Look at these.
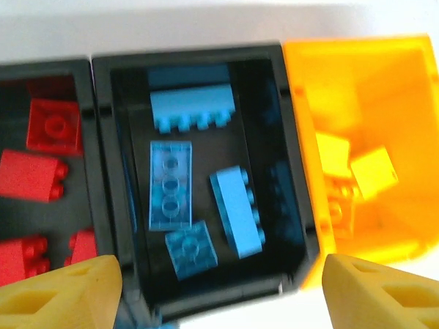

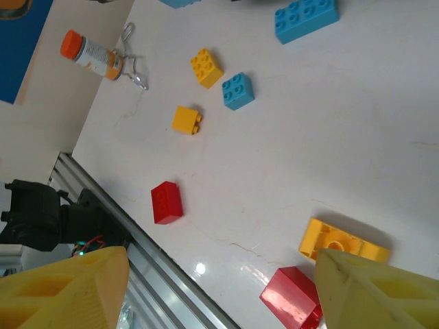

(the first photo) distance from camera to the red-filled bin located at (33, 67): 16 cm.
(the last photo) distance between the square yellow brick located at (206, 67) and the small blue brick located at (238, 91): 8 cm.
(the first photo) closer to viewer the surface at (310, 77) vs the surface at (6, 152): The surface at (6, 152).
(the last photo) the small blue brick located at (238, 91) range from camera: 31 cm.
